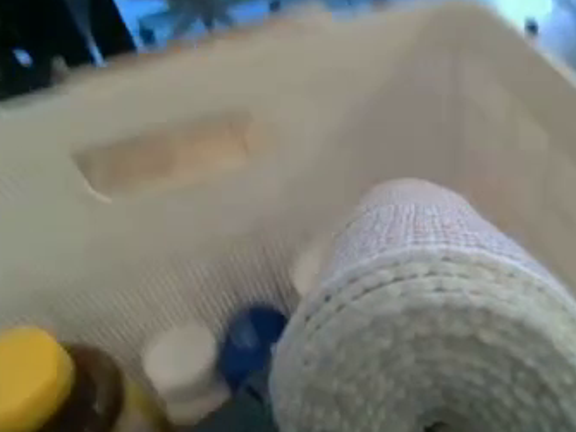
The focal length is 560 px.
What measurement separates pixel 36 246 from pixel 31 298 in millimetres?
32

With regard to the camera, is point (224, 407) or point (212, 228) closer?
point (224, 407)

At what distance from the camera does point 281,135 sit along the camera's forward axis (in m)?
0.27

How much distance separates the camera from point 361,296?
0.06m

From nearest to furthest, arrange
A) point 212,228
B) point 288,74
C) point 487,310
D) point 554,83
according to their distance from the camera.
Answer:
point 487,310 → point 554,83 → point 288,74 → point 212,228

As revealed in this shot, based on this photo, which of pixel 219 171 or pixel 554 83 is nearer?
pixel 554 83

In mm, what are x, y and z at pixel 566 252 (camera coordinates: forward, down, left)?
(204, 14, -109)

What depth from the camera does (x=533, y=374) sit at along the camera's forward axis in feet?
0.18

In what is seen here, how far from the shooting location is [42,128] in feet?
0.82

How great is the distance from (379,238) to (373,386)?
2.2 centimetres

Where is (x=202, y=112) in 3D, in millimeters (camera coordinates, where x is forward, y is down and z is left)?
(258, -46, 37)

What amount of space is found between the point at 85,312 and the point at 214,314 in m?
0.07

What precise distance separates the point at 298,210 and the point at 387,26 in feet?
0.33

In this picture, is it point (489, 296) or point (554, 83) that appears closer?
point (489, 296)

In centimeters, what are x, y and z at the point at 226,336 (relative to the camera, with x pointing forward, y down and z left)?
(29.7, 6.3, 3.1)

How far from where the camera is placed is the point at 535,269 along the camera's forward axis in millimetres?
62

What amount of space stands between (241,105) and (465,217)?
0.19 meters

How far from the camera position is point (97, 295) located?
0.30 metres

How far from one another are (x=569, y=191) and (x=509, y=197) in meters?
0.05

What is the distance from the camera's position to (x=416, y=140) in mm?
281

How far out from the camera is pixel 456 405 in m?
0.06

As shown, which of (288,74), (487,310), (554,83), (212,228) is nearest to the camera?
(487,310)

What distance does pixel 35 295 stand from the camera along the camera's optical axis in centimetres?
29.3
